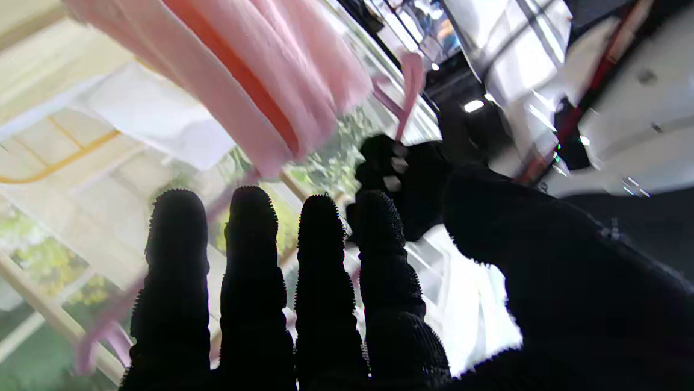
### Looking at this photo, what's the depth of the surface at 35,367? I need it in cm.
Looks like 39.3 cm.

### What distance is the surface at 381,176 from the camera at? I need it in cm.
Close to 30.3 cm.

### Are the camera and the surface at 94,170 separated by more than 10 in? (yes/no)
Yes

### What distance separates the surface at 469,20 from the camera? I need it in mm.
Estimated at 1180 mm.

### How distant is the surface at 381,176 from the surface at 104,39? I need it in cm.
Estimated: 37.9 cm.

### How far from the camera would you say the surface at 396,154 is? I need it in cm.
Close to 30.9 cm.

